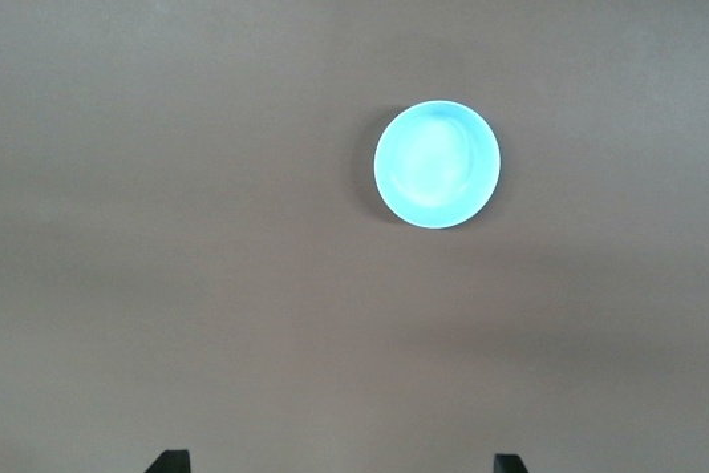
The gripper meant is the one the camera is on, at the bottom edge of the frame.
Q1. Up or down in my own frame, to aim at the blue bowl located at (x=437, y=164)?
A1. up

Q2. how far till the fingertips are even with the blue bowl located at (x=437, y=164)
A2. 38.0 centimetres

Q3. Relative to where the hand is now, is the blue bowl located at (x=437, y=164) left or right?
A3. right

